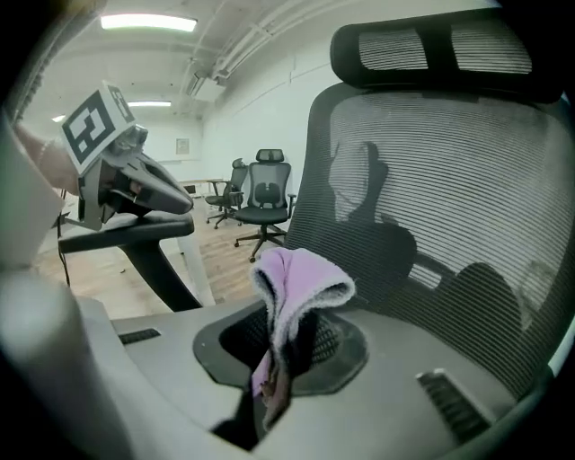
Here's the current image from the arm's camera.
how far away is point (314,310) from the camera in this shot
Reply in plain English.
It's about 0.08 m away.
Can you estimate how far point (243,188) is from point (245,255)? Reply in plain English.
Straight line: 1.32 m.
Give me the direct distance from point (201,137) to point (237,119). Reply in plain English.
Close to 2.81 m.
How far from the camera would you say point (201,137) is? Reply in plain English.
Depth: 3.67 m.
